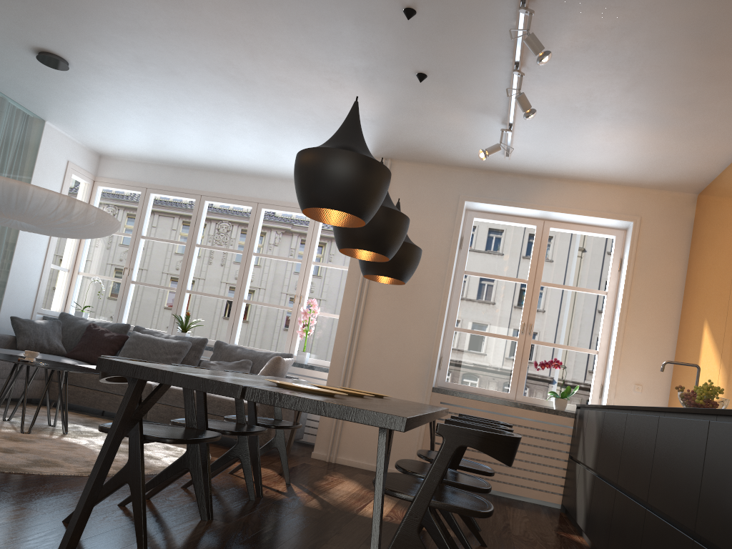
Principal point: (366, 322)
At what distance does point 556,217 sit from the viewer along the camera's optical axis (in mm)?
5622

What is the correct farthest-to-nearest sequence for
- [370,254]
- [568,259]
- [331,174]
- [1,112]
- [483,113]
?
[568,259]
[1,112]
[483,113]
[370,254]
[331,174]

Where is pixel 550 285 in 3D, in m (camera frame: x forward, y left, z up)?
(5.66, -1.65, 0.33)

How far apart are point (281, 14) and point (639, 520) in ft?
10.9

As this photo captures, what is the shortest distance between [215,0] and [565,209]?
3.27 m

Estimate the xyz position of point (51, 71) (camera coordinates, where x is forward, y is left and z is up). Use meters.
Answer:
(5.23, 2.61, 2.07)

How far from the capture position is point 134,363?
86.2 inches

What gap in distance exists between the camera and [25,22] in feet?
14.6

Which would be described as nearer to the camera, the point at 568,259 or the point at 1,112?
the point at 1,112

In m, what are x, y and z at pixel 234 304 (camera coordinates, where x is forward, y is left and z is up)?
(6.93, 1.44, 0.20)

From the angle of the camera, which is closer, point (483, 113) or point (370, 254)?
point (370, 254)

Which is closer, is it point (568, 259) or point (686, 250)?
point (686, 250)

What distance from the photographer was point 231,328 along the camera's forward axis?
272 inches

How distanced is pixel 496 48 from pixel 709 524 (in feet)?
9.17

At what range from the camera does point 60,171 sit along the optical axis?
688 cm

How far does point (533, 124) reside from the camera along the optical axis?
14.9 feet

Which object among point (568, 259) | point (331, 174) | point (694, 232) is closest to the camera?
point (331, 174)

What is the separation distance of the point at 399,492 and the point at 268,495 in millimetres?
1719

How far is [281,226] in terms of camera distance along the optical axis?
64.1 meters

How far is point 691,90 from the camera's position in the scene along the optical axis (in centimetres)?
372

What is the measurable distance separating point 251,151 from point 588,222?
10.8ft

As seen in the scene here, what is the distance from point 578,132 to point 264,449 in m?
3.14

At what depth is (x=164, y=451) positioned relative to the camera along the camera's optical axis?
4.46 meters
